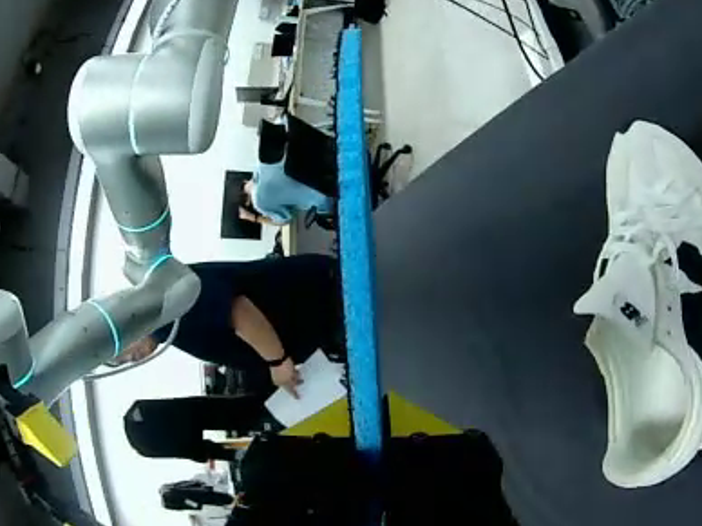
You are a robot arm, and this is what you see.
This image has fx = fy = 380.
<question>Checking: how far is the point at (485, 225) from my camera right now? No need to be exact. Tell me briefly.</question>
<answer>The camera is 53 centimeters from the point at (485, 225).</answer>
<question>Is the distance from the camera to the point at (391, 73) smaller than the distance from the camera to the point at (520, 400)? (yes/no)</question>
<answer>No.</answer>
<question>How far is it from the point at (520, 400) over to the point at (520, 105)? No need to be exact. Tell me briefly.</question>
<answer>Somewhere around 39 centimeters.</answer>
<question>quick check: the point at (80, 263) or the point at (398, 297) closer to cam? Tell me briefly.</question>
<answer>Going with the point at (398, 297).</answer>
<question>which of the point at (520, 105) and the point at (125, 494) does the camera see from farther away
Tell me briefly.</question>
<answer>Probably the point at (125, 494).</answer>
